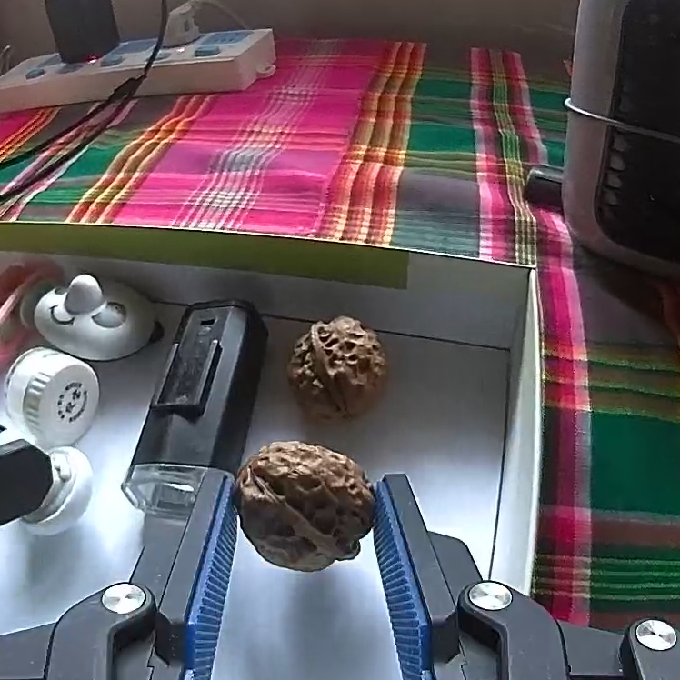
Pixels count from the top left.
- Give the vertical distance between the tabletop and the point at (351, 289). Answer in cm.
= 1.9
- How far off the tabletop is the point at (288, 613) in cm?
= 0.0
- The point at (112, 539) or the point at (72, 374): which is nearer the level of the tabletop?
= point at (112, 539)
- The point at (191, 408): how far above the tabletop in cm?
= 2.2
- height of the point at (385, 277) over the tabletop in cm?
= 2.5
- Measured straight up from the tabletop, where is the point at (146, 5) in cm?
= 3.8
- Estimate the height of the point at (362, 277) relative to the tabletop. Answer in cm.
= 2.4
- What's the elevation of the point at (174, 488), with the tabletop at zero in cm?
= 1.8
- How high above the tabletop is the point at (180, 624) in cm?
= 5.7
